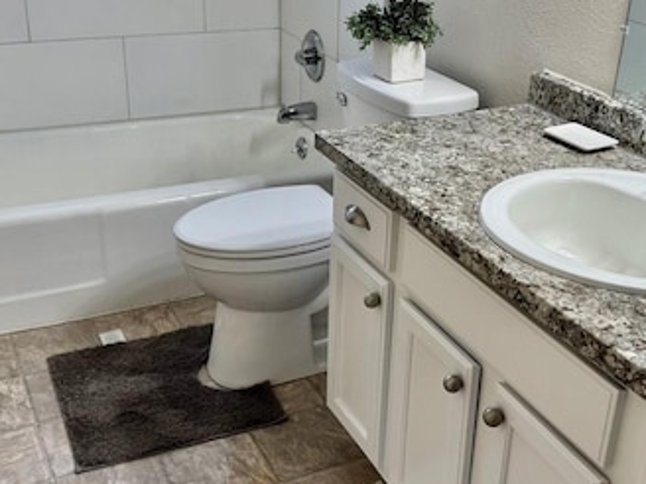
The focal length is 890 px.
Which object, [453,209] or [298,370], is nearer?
[453,209]

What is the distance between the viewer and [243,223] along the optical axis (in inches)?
89.7

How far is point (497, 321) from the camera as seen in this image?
136 cm

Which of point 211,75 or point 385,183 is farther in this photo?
point 211,75

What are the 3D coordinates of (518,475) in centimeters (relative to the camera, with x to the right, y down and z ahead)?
(31, 37, 139)

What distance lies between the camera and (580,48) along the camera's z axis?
1859 mm

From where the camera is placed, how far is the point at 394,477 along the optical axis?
1816 millimetres

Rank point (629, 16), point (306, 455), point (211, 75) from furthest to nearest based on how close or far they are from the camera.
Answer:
point (211, 75), point (306, 455), point (629, 16)

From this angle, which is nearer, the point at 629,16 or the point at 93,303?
the point at 629,16

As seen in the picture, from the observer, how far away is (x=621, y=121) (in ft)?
5.79

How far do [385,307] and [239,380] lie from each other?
809 millimetres

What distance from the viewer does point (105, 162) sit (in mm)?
3228

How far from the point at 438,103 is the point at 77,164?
1606 millimetres

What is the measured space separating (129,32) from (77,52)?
19 cm

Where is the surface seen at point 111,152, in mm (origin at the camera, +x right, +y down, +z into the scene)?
(-759, -322, 3229)

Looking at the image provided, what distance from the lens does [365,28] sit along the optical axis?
6.98ft

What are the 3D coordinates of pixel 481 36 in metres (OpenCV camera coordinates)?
(0.39, -0.50, 2.16)

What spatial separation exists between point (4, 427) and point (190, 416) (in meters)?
0.45

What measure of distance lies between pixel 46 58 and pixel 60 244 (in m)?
0.79

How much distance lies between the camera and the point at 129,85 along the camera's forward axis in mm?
3232

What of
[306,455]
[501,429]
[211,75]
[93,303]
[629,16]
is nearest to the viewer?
[501,429]

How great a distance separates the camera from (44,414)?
7.58 feet

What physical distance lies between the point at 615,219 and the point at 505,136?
33cm
